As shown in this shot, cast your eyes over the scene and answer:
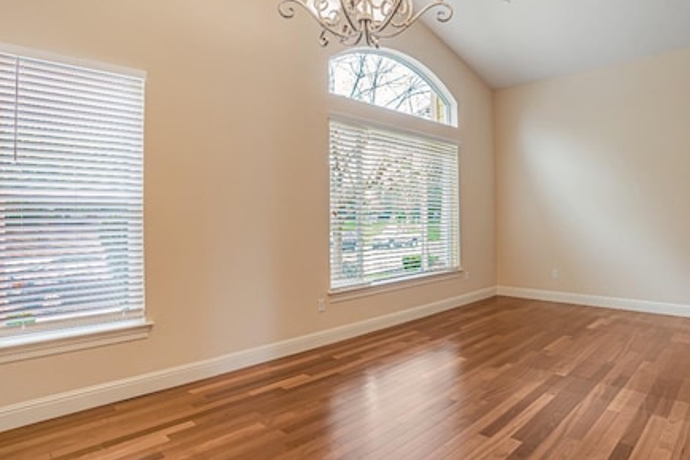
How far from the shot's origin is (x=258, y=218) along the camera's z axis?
11.0 ft

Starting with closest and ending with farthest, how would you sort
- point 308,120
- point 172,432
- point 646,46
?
point 172,432 → point 308,120 → point 646,46

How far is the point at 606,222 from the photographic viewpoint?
17.7 feet

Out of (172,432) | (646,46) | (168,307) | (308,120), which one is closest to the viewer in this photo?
(172,432)

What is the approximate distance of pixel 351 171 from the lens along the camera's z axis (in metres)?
4.07

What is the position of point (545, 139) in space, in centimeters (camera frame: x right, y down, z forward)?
(278, -127, 585)

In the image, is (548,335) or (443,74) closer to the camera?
(548,335)

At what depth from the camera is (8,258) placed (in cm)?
228

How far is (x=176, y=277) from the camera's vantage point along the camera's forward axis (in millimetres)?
2884

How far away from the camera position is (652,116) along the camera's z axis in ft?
16.5

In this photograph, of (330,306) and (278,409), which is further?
(330,306)

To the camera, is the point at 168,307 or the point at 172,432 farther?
the point at 168,307

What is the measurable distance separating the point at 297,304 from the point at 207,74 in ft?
6.55

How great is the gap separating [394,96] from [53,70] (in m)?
3.33

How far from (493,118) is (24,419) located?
20.7 ft

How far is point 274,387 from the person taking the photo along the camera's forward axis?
2901 millimetres

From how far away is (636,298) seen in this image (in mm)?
5229

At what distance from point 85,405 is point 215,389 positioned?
2.58ft

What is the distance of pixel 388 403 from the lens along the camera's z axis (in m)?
2.67

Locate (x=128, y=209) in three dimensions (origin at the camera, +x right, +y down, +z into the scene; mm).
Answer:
(-1432, -140, 2678)

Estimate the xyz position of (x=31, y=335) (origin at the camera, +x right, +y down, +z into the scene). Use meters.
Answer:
(-1.83, 0.61, 2.37)

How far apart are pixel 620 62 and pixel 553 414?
15.3 ft

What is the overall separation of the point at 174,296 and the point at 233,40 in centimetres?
199
